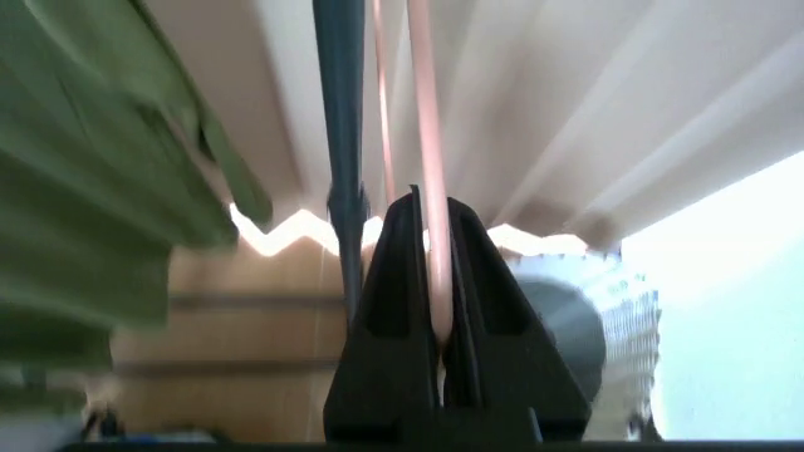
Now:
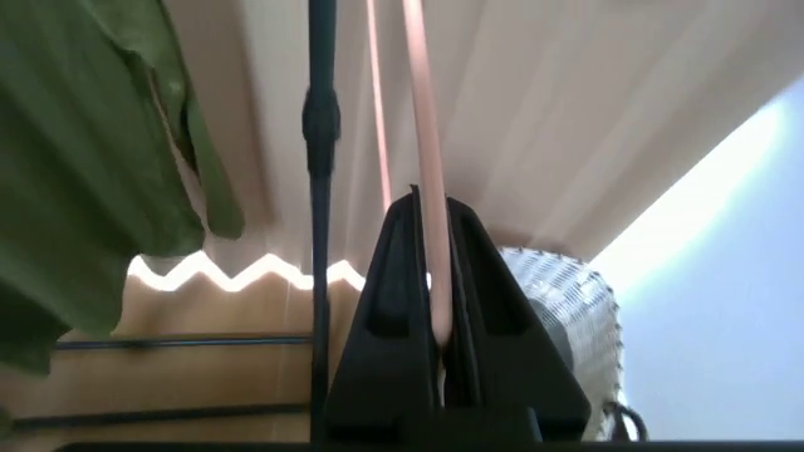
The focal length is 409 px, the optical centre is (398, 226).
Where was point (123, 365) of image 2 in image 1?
[174, 323]
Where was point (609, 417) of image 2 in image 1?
[635, 430]
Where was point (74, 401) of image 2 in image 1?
[136, 353]
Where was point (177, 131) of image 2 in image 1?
[199, 149]
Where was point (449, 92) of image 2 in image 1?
[500, 69]
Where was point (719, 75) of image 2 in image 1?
out of view
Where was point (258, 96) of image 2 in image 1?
[284, 79]
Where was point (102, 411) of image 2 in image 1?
[160, 363]
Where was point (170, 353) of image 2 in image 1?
[215, 312]
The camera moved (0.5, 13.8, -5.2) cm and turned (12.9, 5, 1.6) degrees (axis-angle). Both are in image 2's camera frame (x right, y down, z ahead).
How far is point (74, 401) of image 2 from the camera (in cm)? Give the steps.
Same point in image 1: (136, 353)
Lens distortion: small
With the camera's turn undone = (136, 353) rotated by (-12.9, -5, -1.6) degrees = (54, 487)
Parallax in y = 487 - 401 = 86 px
Pixels from centre = 487 - 226 = 261 px
Depth = (focal length * move down - pixels from centre * move ahead) / parallax = (409 * 13.8 - 261 * (-5.2)) / 86 = (5644.2 - (-1357.2)) / 86 = 7001.4 / 86 = 81.4 cm
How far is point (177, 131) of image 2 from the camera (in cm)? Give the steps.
Same point in image 1: (199, 149)
Lens distortion: small
With the camera's turn undone = (199, 149) rotated by (-12.9, -5, -1.6) degrees = (155, 247)
Parallax in y = 247 - 131 = 116 px
Pixels from centre = 247 - 226 = 21 px
Depth = (focal length * move down - pixels from centre * move ahead) / parallax = (409 * 13.8 - 21 * (-5.2)) / 116 = (5644.2 - (-109.2)) / 116 = 5753.4 / 116 = 49.6 cm
